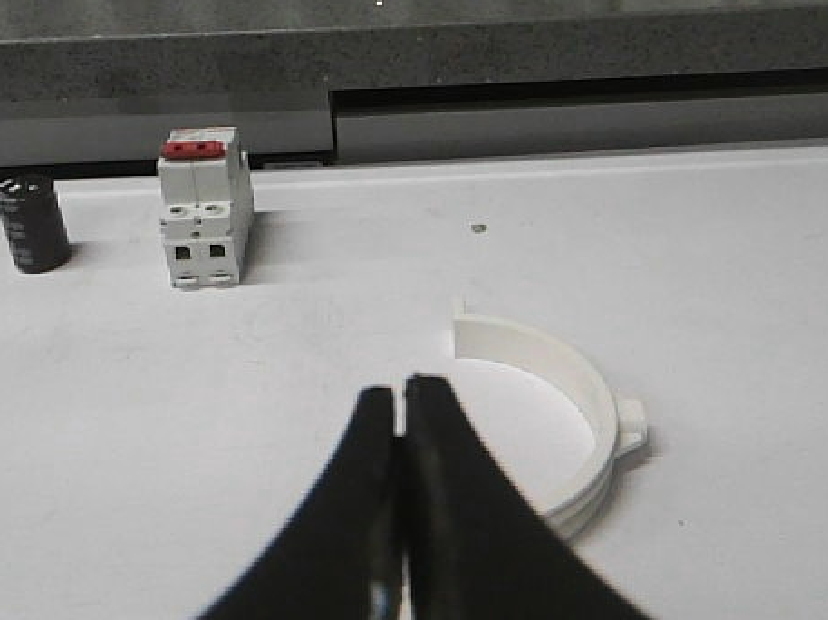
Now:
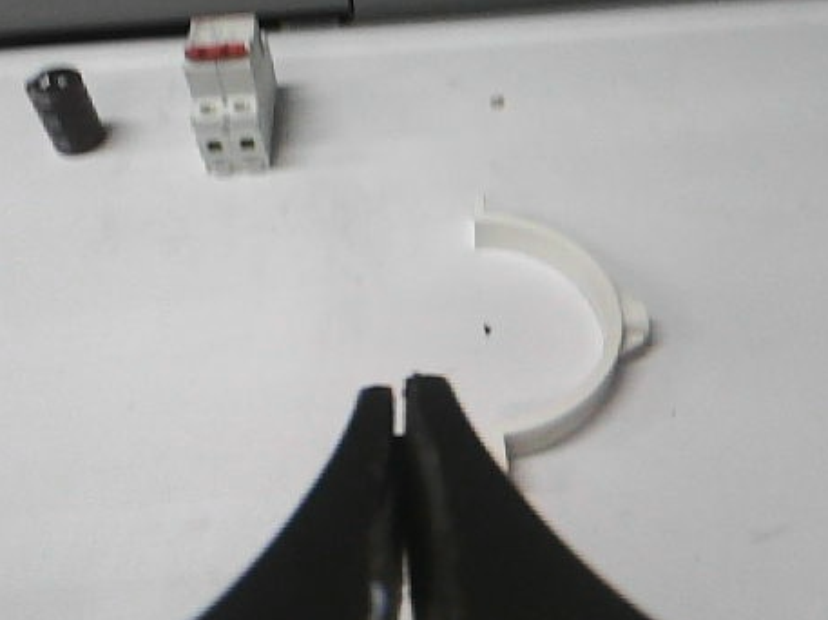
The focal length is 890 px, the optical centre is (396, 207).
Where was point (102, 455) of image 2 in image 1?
[11, 565]
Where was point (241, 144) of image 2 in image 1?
[211, 248]
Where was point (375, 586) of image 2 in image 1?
on the gripper
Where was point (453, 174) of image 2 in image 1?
[433, 288]
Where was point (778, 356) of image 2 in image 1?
[794, 465]
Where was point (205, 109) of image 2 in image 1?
[176, 210]
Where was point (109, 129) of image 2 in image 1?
[76, 248]
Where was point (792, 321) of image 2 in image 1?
[807, 430]
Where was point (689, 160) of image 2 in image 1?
[681, 277]
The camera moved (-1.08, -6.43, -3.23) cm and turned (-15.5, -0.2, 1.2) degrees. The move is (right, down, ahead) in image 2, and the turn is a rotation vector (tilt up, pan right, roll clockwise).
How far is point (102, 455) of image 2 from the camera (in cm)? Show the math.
Match in image 1: (11, 565)
Lens distortion: small
Corrected for the turn = (11, 565) rotated by (15.5, 0.2, -1.2) degrees = (45, 314)
Disparity in y = 314 - 455 = -141 px
Pixels from centre = 314 - 207 = 107 px
Depth = (focal length × move down - pixels from centre × move ahead) / disparity = (890 × (-6.43) - 107 × (-3.23)) / (-141) = (-5722.7 - (-345.61)) / (-141) = -5377.09 / (-141) = 38.1 cm
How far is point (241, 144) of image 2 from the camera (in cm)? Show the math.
Match in image 1: (211, 248)
Lens distortion: small
Corrected for the turn = (211, 248) rotated by (15.5, 0.2, -1.2) degrees = (208, 8)
Disparity in y = 8 - 144 = -136 px
Pixels from centre = 8 - 207 = -199 px
Depth = (focal length × move down - pixels from centre × move ahead) / disparity = (890 × (-6.43) - (-199) × (-3.23)) / (-136) = (-5722.7 - 642.77) / (-136) = -6365.47 / (-136) = 46.8 cm
